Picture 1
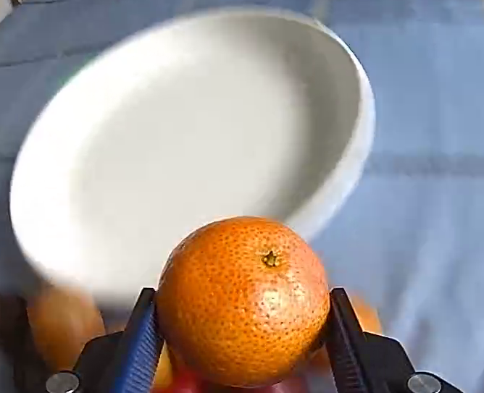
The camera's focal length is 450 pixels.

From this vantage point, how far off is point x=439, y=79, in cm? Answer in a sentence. The camera sees point x=439, y=79 at a depth of 28.8 cm.
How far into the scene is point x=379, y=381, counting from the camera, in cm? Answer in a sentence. Point x=379, y=381 is at a depth of 7.7 cm.
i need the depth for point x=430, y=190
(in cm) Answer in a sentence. The image puts point x=430, y=190 at a depth of 24.1 cm.
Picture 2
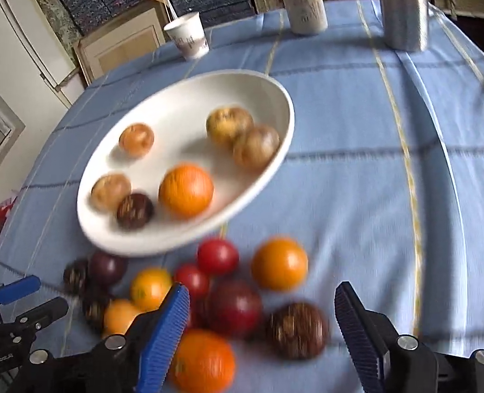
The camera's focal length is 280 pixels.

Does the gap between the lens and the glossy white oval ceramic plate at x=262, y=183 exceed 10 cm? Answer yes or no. yes
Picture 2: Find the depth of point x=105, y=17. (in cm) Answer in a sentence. The range from the camera to point x=105, y=17 is 124.4 cm.
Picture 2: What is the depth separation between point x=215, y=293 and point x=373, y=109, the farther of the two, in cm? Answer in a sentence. The distance from the camera to point x=373, y=109 exceeds that to point x=215, y=293 by 9.3 cm.
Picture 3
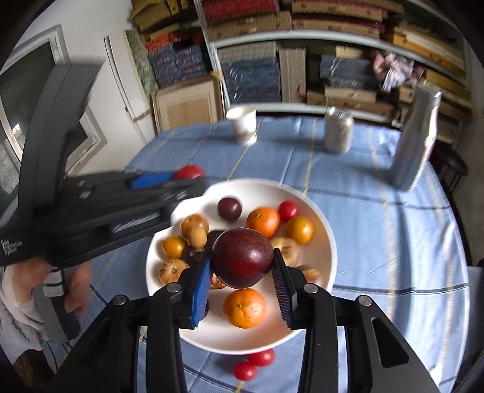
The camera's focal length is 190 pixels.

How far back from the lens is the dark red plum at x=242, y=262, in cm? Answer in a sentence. Relative to the camera, the dark red plum at x=242, y=262 sits at a depth of 10.1 cm.
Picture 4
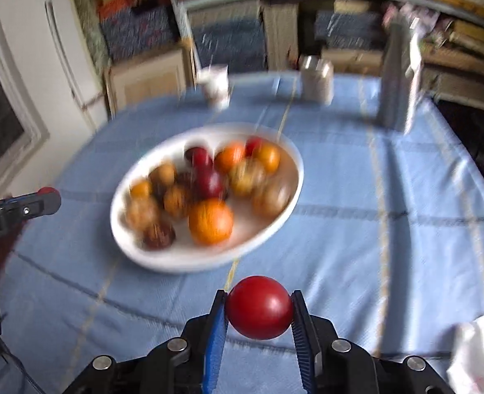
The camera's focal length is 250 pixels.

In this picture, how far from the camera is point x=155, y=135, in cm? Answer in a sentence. The image puts point x=155, y=135 at a depth of 53.0 cm.
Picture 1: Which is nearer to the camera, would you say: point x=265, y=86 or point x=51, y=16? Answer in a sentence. Of point x=265, y=86 and point x=51, y=16, the lower depth value goes to point x=265, y=86.
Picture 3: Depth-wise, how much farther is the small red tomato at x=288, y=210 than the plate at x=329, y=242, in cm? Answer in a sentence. The additional distance from the camera to the small red tomato at x=288, y=210, beyond the plate at x=329, y=242, is 4.5 cm.
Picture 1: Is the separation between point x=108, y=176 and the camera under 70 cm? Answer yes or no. yes
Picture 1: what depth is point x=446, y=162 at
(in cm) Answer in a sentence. The camera is separated from point x=446, y=162 by 24.8 cm.
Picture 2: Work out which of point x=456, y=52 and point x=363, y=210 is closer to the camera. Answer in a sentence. Between point x=456, y=52 and point x=363, y=210, the one that comes first in depth is point x=363, y=210.
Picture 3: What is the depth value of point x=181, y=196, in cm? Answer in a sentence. Point x=181, y=196 lies at roughly 13.8 cm from the camera.
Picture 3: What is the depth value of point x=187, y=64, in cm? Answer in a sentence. Along the camera's viewing axis, point x=187, y=64 is 107.4 cm out.
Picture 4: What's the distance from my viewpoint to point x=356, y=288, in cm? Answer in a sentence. The distance between the lens and point x=356, y=288 is 21.1 cm.
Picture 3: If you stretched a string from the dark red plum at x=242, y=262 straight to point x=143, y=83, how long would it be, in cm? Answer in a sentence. The estimated distance from point x=143, y=83 to the dark red plum at x=242, y=262 is 169.0 cm.
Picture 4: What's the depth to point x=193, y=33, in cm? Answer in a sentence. From where the picture was taken, point x=193, y=33 is about 120.4 cm away.
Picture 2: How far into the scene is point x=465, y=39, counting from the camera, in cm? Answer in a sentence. The z-distance from the camera to point x=465, y=39 is 27.7 cm.
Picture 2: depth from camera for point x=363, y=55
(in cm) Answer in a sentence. The camera sees point x=363, y=55 at a depth of 33.4 cm.
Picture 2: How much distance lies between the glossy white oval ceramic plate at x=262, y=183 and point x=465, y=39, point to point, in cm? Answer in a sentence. The real-world distance between the glossy white oval ceramic plate at x=262, y=183 and point x=465, y=39 is approximately 40.5 cm.
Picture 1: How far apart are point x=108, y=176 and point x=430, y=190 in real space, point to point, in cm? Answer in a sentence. Measured point to point, point x=108, y=176 and point x=430, y=190 are 21.7 cm apart.
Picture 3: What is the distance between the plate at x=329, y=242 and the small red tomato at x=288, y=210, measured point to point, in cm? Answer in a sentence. The vector from the plate at x=329, y=242 to the small red tomato at x=288, y=210 has a length of 7.4 cm.
